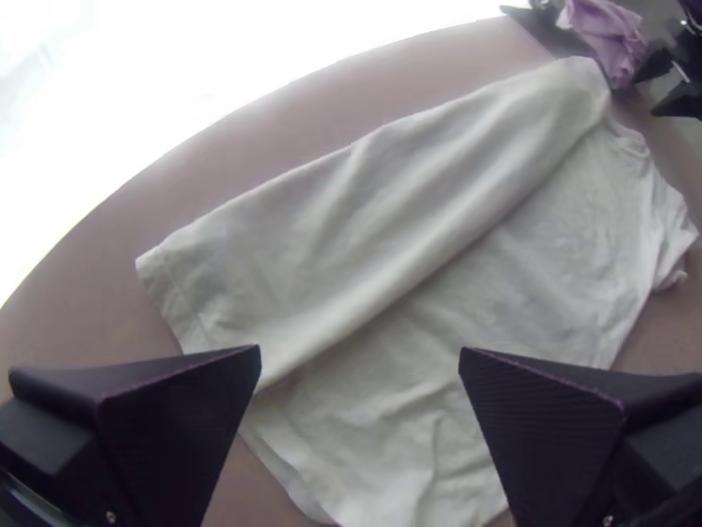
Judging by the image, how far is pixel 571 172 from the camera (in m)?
0.313

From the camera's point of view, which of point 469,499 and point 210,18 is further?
point 210,18

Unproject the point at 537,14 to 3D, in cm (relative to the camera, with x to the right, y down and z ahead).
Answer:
(36.2, -49.4, 44.7)

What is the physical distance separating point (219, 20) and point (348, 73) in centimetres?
18.3

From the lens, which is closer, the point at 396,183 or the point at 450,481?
the point at 450,481

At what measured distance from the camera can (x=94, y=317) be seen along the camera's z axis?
0.205 meters

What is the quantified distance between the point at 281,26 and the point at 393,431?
455mm

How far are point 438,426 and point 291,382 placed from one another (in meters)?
0.108

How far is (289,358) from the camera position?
217 mm

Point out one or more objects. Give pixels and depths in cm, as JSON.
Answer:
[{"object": "shirt", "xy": [509, 282], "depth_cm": 25.5}]

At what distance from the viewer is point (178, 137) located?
0.873 feet

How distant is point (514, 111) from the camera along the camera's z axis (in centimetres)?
33.1

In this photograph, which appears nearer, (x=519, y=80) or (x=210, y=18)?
(x=210, y=18)

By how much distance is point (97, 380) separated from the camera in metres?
0.048

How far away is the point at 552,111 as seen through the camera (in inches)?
13.62

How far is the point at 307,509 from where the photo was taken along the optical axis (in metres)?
0.182

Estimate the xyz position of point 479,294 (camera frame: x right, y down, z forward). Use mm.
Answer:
(100, 24, 248)

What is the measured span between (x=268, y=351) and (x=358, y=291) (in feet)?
0.248
